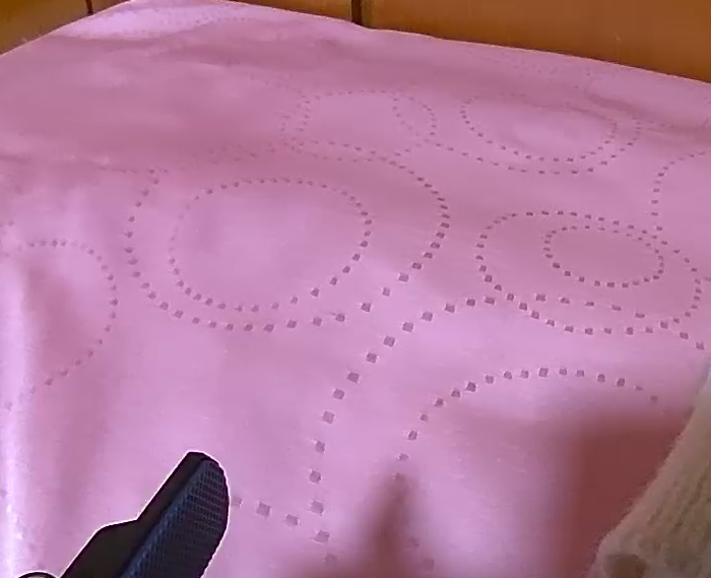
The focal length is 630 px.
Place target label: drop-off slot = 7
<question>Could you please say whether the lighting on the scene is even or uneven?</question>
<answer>Uneven, with bright patches and soft shadows</answer>
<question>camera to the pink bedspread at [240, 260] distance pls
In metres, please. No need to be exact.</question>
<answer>0.28 m</answer>
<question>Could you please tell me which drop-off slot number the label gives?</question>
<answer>The label gives drop-off slot 7.</answer>
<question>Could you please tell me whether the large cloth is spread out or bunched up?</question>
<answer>Spread out</answer>
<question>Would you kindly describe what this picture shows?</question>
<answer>A pink cloth patterned with dotted rings covers a surface in front of brown panels, with a dark gripper finger at the lower left and a cream, fuzzy-looking item at the lower right.</answer>
